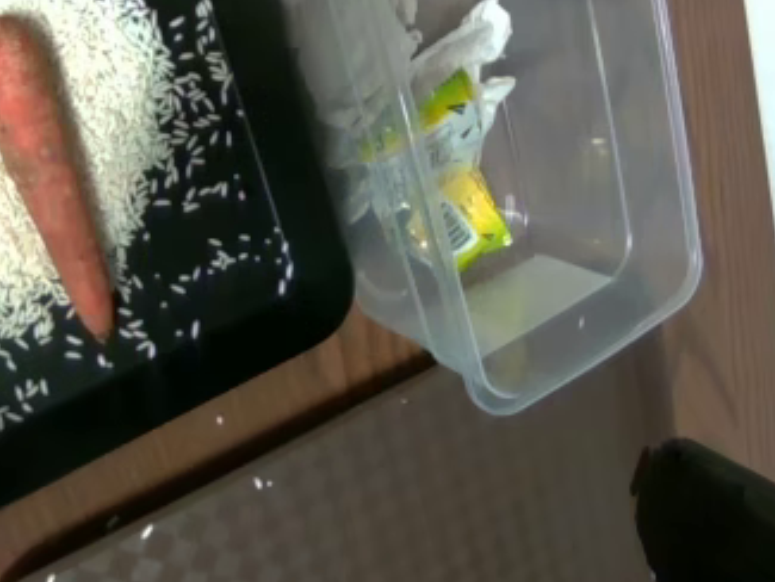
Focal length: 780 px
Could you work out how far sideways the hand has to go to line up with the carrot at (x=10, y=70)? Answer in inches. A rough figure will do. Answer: 4 to the left
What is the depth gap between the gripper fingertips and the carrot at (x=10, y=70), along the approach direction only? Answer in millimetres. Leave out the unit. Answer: 194
